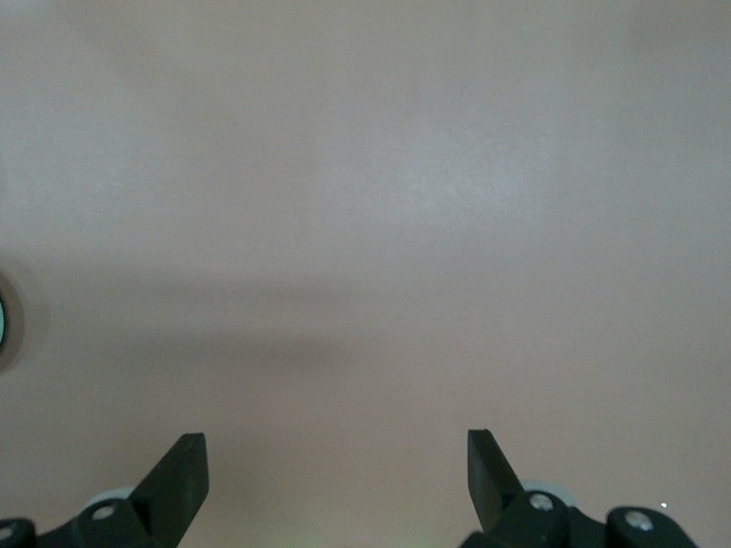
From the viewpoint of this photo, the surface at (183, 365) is 0.666 m away.
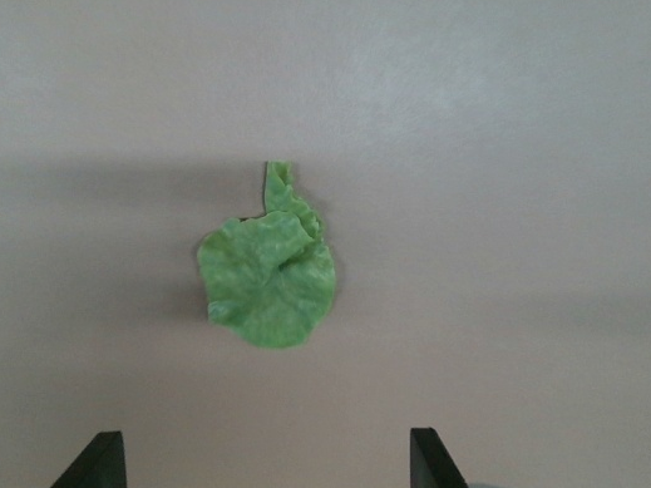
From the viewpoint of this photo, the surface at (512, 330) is 0.401 m away.
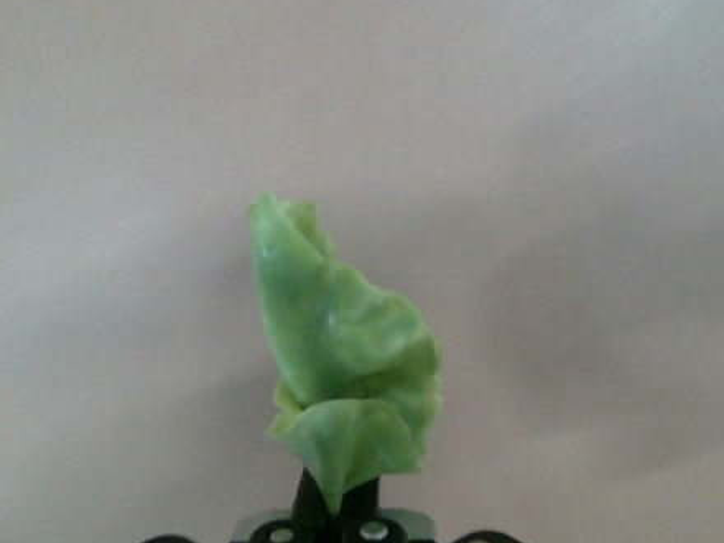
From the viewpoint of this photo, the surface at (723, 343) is 0.242 m away.
